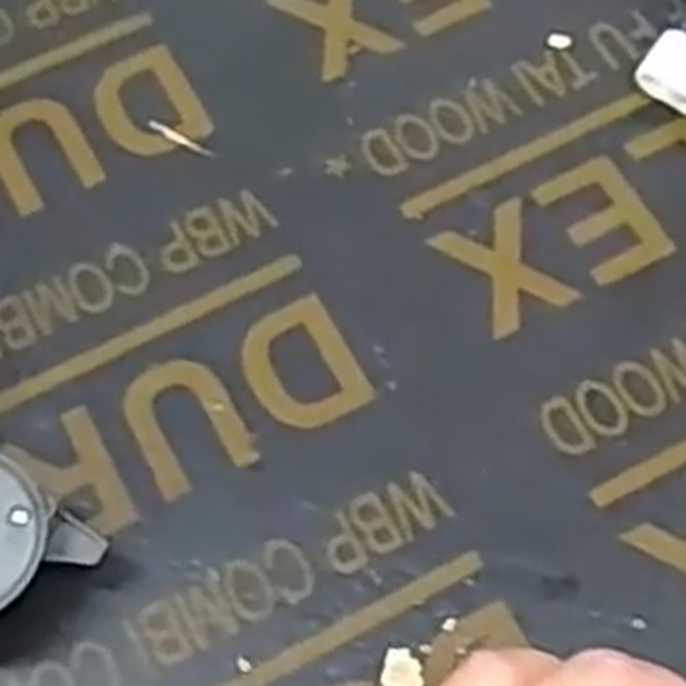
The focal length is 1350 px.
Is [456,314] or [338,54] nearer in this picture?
[456,314]

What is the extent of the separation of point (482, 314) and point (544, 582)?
77 mm

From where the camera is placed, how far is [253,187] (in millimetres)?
391

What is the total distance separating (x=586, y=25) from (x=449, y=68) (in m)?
0.045

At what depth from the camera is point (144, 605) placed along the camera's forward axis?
0.337 meters

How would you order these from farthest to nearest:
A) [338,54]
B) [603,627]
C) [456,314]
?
[338,54] → [456,314] → [603,627]

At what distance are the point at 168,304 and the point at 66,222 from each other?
40 millimetres

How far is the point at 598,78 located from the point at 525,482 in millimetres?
131

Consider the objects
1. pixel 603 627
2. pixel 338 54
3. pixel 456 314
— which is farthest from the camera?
pixel 338 54

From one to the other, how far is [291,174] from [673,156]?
4.34 inches

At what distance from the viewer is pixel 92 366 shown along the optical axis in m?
0.367

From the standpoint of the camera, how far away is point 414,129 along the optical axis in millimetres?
400

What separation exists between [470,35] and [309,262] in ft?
0.302

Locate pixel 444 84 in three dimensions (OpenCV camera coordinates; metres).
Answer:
(0.030, -0.077, 0.406)

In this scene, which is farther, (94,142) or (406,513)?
(94,142)

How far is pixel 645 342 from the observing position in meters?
0.369

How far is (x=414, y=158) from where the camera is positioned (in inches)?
15.56

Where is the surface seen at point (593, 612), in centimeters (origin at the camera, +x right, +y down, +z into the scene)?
(6.2, 6.7, 33.6)

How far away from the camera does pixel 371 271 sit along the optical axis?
37.8 cm

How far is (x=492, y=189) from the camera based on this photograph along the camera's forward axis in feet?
1.280

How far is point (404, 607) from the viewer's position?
336 mm

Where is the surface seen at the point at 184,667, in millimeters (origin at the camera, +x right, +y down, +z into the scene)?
(-39, 80, 330)
